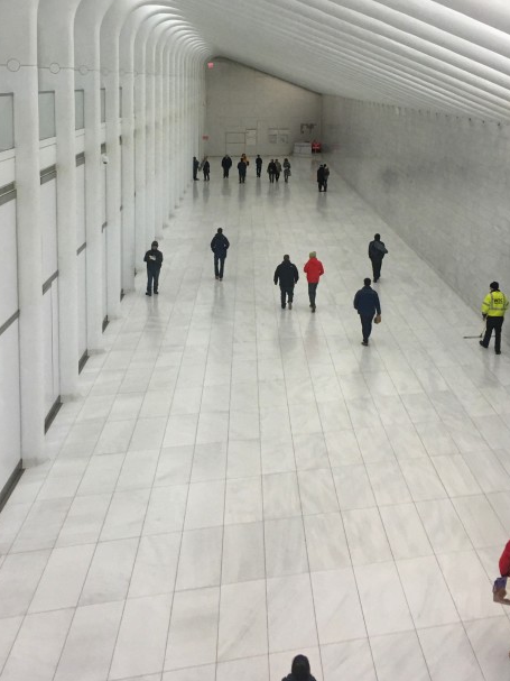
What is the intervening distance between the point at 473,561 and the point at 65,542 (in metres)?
3.47

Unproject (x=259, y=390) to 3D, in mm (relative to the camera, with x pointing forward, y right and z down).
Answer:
(10987, 53, 639)

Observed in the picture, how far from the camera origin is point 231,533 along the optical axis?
766 centimetres

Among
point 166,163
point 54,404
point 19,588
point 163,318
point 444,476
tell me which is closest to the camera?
point 19,588

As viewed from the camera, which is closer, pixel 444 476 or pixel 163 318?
pixel 444 476

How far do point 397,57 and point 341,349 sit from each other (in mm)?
4432

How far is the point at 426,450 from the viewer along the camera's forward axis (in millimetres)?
9303

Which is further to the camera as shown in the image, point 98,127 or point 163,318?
point 163,318

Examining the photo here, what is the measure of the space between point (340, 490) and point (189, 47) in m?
23.2

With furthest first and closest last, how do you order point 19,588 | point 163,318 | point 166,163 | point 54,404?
point 166,163 → point 163,318 → point 54,404 → point 19,588

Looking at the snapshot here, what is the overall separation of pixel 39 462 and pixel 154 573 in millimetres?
2410

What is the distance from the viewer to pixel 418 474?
8770mm

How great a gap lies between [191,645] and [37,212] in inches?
168

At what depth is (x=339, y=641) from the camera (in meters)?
6.28

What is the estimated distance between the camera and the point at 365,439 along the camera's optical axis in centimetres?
960

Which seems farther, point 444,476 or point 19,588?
point 444,476

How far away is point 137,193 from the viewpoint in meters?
16.8

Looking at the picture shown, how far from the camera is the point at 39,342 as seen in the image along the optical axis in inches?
336

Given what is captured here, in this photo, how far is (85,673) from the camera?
232 inches

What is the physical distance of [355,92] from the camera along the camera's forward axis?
78.2ft

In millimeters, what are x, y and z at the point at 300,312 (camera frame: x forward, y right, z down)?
(14702, 799, -502)

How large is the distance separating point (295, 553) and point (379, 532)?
33.2 inches

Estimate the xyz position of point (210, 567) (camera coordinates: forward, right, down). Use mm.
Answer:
(7151, -377, 1855)
